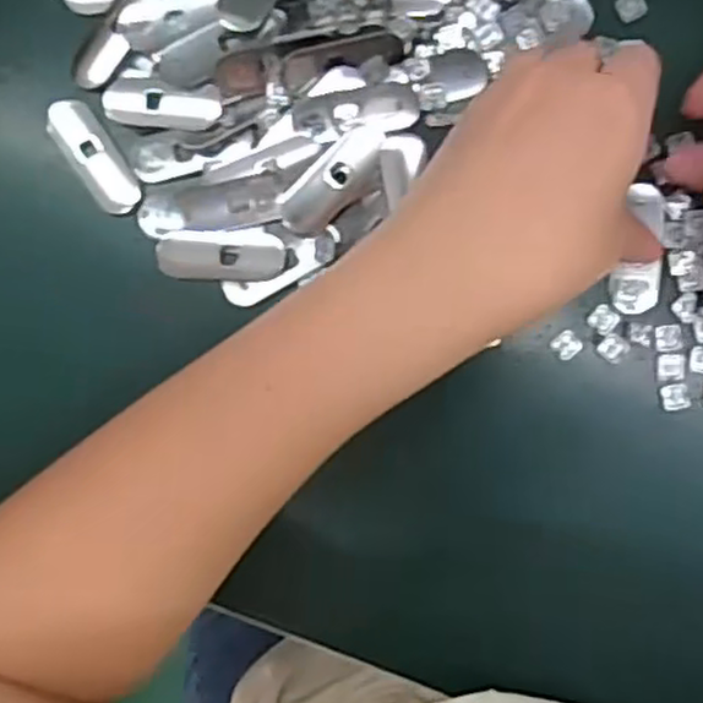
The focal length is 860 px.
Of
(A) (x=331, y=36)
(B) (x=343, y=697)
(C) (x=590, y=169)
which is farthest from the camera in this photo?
(B) (x=343, y=697)

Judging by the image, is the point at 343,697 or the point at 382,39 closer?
the point at 382,39

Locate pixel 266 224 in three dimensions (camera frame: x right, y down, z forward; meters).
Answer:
(-0.034, -0.051, 0.344)

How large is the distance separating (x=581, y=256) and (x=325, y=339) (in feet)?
0.274

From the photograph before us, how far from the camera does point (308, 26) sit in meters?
0.332

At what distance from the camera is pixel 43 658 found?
0.910ft

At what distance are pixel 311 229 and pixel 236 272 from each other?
3.5cm

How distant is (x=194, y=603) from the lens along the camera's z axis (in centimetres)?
30.2

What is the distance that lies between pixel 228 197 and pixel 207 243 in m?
0.020

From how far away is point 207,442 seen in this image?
28.2cm

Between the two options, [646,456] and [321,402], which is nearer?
[321,402]

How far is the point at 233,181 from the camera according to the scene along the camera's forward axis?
34.0 cm

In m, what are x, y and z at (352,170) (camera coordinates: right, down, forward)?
(0.000, -0.071, 0.336)

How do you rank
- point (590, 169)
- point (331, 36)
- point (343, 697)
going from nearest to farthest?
point (590, 169) → point (331, 36) → point (343, 697)

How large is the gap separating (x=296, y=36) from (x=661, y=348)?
0.187m

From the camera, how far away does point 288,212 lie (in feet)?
1.118

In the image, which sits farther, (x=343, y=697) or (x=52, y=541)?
(x=343, y=697)

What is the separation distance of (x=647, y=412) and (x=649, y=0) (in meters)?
0.160

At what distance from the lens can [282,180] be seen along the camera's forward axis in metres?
0.339

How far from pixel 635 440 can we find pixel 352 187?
5.92 inches

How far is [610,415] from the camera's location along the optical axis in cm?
34.1

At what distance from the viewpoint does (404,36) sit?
33.4 cm

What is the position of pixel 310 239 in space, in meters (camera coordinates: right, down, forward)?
(-0.016, -0.045, 0.346)
